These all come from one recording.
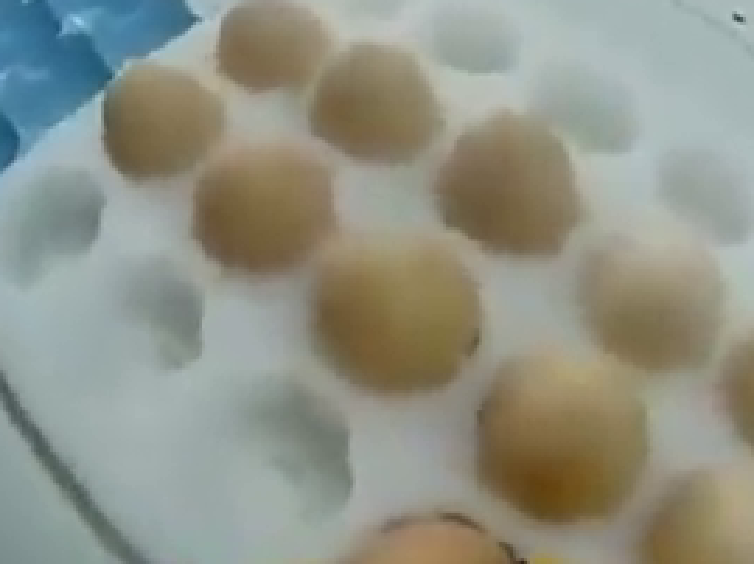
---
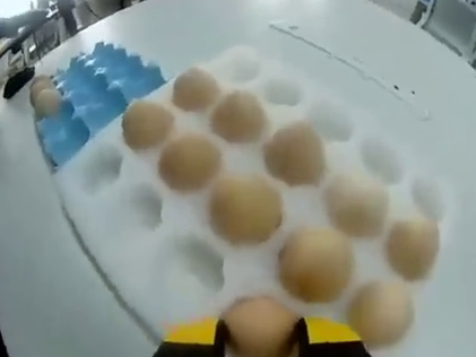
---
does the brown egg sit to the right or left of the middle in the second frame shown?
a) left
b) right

b

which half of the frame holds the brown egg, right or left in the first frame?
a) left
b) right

b

